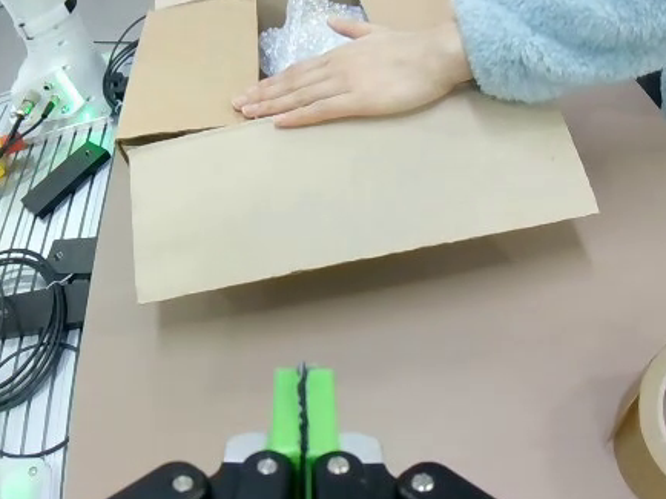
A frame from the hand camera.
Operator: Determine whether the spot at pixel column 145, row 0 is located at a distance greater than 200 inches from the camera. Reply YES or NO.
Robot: NO
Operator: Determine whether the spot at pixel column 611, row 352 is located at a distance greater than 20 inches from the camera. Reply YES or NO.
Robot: NO
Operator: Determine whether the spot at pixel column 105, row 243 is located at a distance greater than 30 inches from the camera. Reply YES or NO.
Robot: NO
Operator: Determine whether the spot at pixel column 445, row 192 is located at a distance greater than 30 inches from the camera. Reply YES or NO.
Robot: NO
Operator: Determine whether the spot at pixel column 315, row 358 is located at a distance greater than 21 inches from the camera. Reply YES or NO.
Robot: NO
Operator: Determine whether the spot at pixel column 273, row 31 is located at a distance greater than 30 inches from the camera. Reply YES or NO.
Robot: NO
